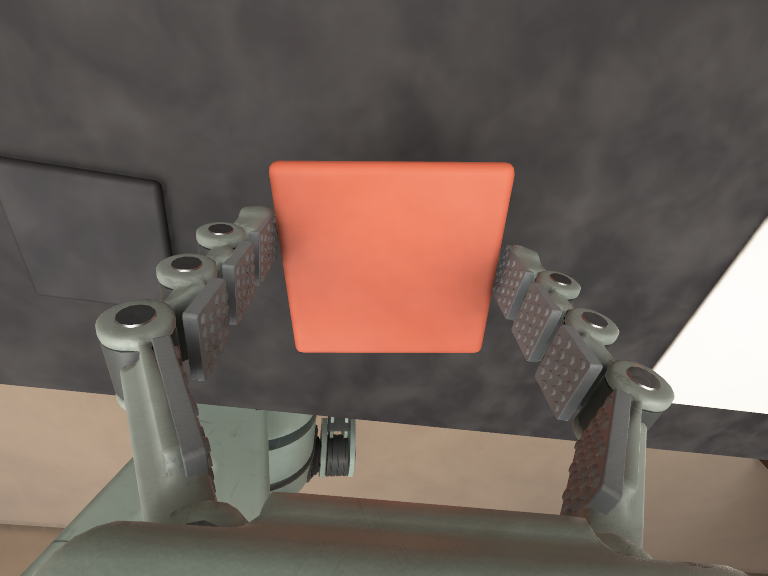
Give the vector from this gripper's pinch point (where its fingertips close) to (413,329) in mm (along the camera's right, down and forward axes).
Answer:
(11, 29, 21)

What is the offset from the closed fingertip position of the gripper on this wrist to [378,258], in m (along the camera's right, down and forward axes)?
(-0.005, -0.002, 0.002)

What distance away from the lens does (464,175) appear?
134 mm

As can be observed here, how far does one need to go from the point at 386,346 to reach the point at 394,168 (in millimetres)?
82

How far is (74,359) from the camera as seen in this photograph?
0.28 m

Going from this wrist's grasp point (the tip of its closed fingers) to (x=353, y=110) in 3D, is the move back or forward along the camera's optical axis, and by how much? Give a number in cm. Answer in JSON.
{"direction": "forward", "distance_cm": 4.4}

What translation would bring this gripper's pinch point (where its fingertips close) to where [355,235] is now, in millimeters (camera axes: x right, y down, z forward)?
(-14, -10, -4)

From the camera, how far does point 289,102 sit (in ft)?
0.63

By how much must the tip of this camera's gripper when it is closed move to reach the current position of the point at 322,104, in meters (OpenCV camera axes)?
(-0.034, -0.084, 0.042)

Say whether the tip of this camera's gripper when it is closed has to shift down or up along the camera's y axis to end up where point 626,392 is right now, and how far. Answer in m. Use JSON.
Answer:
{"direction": "down", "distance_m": 0.035}

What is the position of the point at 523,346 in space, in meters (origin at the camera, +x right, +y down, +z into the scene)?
(0.049, 0.021, 0.131)

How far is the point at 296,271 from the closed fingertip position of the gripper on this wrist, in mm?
39

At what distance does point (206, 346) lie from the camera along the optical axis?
0.308ft

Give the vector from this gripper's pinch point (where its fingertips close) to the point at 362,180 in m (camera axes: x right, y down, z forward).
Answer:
(-0.010, -0.028, -0.015)

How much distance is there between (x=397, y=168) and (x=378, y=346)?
8.2 cm

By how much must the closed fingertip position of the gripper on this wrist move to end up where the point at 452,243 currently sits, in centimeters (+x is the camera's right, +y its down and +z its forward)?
(2.4, -0.7, -0.2)

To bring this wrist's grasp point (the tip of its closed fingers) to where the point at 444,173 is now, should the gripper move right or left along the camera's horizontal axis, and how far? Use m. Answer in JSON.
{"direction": "right", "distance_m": 0.019}

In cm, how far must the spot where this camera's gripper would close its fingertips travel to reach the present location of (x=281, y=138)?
10.4

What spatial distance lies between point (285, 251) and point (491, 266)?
84 millimetres

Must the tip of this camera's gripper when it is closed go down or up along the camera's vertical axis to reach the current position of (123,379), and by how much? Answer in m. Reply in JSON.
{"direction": "down", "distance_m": 0.029}
